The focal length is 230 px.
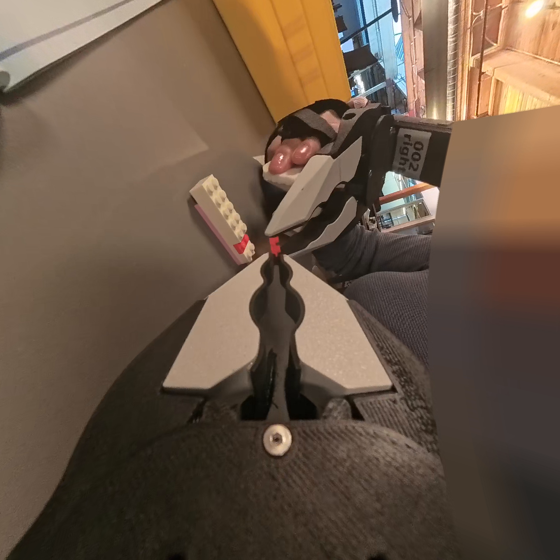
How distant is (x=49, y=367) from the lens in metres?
0.067

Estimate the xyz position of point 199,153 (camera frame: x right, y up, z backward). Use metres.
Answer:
(-0.053, 0.083, -0.155)

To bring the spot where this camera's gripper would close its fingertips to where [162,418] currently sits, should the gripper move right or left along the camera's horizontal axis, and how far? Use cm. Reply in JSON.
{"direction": "left", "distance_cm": 2.9}

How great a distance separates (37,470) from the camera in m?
0.060

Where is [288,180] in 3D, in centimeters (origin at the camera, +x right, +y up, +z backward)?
(0.6, 7.0, -16.4)

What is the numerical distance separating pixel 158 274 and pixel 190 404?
0.066m

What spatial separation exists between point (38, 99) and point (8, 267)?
6.0cm

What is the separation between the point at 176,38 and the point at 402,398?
24.3 centimetres

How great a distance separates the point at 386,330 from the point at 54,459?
0.345 ft

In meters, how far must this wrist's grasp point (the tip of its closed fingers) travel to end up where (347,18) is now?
6.142

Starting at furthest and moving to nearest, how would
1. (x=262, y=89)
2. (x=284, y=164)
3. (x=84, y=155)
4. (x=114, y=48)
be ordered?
(x=262, y=89) > (x=284, y=164) > (x=114, y=48) > (x=84, y=155)

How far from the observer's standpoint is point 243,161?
212 mm

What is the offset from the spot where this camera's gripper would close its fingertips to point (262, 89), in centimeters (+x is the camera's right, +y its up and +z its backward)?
(-2.2, 22.1, -14.0)

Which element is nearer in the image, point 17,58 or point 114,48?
point 17,58

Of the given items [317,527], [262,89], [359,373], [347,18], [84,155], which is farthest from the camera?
[347,18]

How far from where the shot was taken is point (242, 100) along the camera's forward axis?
24.3cm

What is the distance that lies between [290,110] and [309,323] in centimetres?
33.0

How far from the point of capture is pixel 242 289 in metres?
0.101

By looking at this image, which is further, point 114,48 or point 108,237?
point 114,48

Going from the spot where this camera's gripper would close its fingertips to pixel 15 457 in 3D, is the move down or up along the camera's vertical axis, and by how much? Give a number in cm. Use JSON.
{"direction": "down", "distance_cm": 5.9}

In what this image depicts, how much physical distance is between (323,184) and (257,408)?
146 mm

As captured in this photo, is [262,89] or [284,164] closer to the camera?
[284,164]

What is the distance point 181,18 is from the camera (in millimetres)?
172

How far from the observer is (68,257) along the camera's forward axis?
0.077 metres

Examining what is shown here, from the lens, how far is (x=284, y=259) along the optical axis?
0.411 feet

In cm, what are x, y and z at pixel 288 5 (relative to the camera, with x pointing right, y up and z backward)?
(0.8, 26.5, -22.7)

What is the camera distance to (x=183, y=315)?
89 mm
